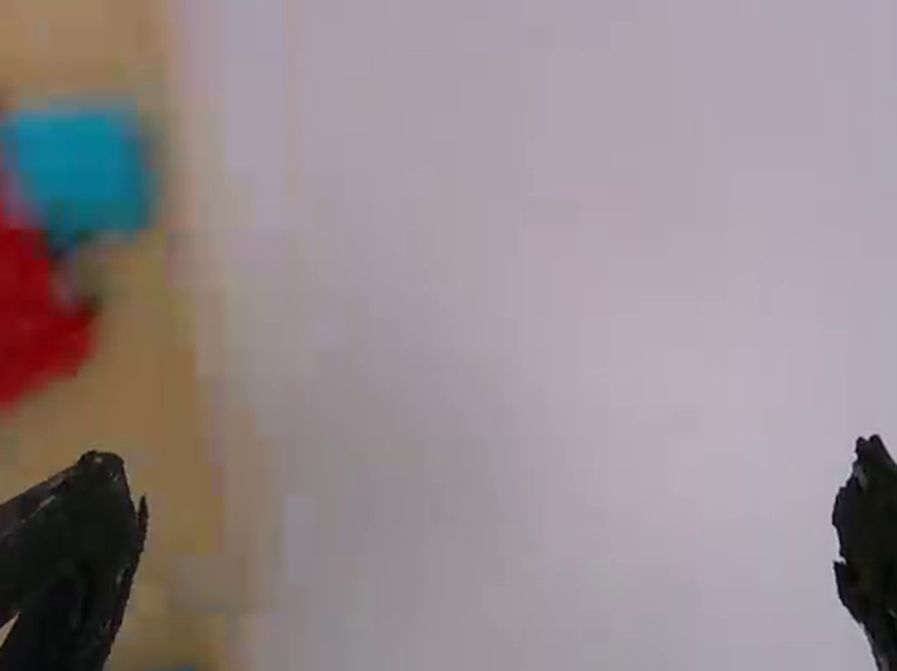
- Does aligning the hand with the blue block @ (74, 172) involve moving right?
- no
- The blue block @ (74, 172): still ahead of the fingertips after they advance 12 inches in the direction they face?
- no
